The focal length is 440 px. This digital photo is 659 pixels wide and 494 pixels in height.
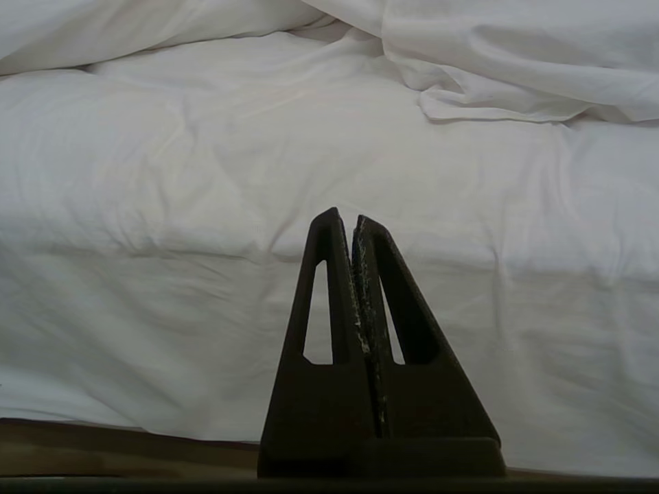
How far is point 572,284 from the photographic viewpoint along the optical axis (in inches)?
11.68

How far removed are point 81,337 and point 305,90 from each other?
28.1 cm

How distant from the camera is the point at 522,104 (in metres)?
0.34

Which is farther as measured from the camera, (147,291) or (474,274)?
(147,291)

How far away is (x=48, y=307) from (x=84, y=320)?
0.03 m

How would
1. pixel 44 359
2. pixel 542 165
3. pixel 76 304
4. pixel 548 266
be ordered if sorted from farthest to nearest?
pixel 44 359
pixel 76 304
pixel 542 165
pixel 548 266

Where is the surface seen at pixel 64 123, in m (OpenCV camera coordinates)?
(-0.212, -0.098, 0.350)

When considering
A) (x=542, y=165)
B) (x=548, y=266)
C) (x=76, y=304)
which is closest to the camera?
(x=548, y=266)

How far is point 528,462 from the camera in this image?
37.8 cm

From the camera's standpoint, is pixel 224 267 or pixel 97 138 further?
pixel 97 138

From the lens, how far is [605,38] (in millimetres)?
305

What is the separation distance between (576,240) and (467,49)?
6.16 inches

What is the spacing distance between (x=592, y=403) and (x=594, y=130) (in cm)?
20.6

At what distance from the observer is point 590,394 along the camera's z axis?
0.33 metres

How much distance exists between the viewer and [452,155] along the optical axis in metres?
0.32

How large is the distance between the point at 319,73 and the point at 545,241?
243 millimetres

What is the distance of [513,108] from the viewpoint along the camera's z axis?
0.34m

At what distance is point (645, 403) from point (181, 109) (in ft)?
1.37

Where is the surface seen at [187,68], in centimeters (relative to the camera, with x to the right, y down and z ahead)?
(-13.6, -16.9, 42.1)

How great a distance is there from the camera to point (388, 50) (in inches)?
14.80

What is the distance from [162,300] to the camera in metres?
0.34

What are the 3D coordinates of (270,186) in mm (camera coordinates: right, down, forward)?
(-41, -42, 308)

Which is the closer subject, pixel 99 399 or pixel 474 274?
pixel 474 274
